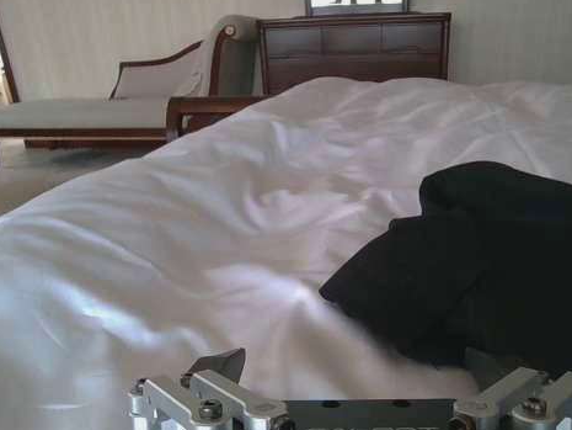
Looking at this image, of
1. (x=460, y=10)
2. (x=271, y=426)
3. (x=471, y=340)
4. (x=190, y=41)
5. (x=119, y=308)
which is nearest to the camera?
(x=271, y=426)

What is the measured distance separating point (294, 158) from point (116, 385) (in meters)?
0.463

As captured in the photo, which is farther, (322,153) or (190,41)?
(190,41)

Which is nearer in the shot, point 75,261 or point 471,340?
point 471,340

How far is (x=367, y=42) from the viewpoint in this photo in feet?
9.485

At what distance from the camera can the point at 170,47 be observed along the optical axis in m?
3.613

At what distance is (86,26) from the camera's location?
145.05 inches

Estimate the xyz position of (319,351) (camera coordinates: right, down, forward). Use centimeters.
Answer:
(1.7, 6.9, 23.9)

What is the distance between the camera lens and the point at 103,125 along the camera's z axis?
3128 millimetres

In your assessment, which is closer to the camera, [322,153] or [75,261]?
[75,261]

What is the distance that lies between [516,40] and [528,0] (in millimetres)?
237

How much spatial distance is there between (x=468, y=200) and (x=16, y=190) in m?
2.976

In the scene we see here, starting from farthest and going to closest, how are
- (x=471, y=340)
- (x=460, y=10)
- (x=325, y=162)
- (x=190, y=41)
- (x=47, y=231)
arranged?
(x=190, y=41)
(x=460, y=10)
(x=325, y=162)
(x=47, y=231)
(x=471, y=340)

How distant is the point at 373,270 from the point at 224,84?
2.850 m

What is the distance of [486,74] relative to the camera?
322.1cm

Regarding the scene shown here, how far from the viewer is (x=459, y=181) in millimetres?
380

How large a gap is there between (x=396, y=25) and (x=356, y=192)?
104.15 inches

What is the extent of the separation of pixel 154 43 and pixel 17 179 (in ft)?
4.361

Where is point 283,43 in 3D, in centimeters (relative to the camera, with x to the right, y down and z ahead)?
(-0.8, -102.7, 300.4)

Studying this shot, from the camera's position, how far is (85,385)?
227 mm

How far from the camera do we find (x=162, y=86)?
11.706 ft

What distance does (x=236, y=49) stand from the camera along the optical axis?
2.977 metres

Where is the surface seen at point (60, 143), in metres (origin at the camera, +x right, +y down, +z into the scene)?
(-1.641, -0.516, 3.747)
